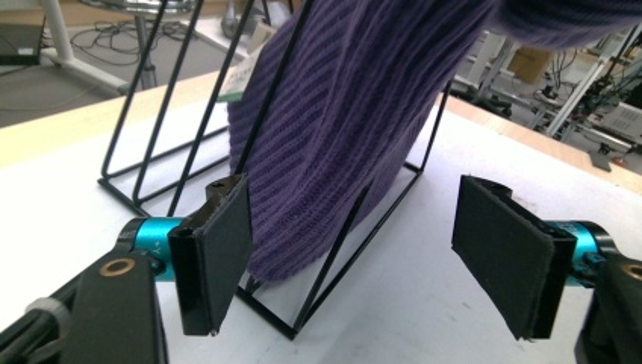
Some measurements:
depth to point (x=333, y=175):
0.120m
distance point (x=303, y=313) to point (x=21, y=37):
2.270m
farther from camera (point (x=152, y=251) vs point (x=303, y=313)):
point (x=303, y=313)
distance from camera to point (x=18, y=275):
0.160m
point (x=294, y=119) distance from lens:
0.137m
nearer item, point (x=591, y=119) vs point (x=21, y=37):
point (x=21, y=37)
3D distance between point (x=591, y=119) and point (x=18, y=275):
2.815m
